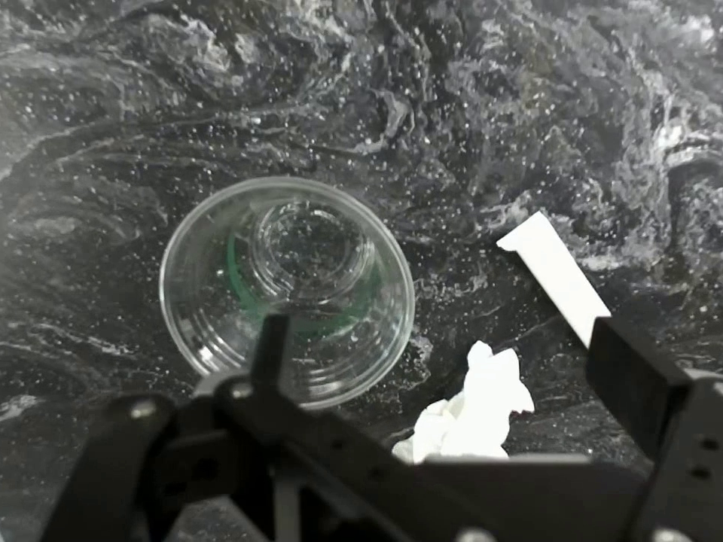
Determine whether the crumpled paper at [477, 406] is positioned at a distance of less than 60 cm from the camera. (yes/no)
Yes.
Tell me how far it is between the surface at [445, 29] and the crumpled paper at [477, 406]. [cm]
Around 18.2 cm.
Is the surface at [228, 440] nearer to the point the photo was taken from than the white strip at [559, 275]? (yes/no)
Yes.
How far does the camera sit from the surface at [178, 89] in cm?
Around 25.5 cm.
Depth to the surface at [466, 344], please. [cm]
Around 30.8 cm.
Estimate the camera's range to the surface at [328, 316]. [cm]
Around 30.2 cm.
